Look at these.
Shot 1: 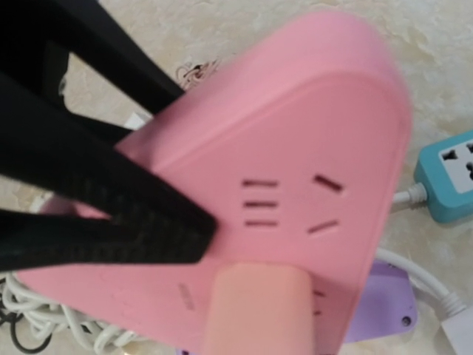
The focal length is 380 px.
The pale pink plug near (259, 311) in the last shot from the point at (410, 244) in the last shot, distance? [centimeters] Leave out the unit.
20.6
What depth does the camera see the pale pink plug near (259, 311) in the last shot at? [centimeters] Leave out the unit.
8.4
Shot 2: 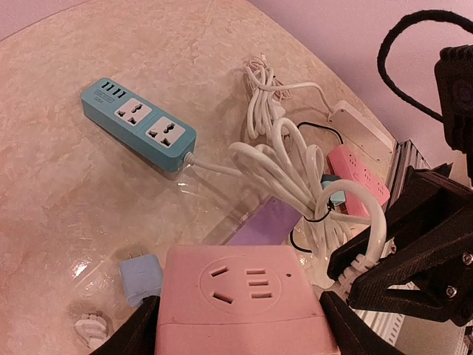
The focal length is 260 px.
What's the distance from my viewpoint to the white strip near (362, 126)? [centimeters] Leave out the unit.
46.4
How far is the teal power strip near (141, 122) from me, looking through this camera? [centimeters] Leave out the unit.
28.6
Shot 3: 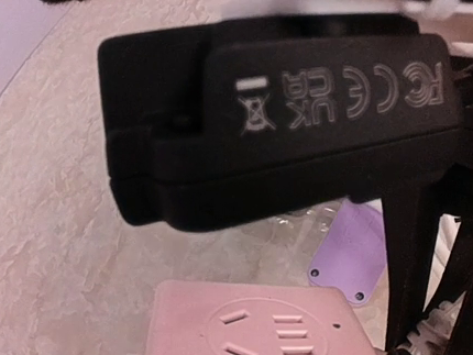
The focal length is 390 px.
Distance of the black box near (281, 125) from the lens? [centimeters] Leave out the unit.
4.5
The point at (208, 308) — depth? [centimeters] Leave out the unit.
10.0
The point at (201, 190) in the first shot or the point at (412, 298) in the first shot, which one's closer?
point at (201, 190) in the first shot
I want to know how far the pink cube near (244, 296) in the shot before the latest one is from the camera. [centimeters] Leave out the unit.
8.6
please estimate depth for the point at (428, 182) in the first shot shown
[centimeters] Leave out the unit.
24.0
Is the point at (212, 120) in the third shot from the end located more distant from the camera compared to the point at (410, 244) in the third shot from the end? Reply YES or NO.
NO
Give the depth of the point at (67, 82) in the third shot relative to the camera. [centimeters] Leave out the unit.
46.3
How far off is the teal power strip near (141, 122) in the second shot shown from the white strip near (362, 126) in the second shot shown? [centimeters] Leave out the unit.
40.0
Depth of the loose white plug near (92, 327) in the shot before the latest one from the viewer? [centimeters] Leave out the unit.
18.8
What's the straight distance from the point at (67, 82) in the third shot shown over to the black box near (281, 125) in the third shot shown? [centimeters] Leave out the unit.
48.8
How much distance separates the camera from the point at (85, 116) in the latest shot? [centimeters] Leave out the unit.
42.6
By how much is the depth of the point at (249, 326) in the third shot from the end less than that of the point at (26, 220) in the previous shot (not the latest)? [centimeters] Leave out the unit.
14.1
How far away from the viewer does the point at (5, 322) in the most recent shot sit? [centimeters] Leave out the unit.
33.9
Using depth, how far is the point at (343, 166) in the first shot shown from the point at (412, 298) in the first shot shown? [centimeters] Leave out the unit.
17.9
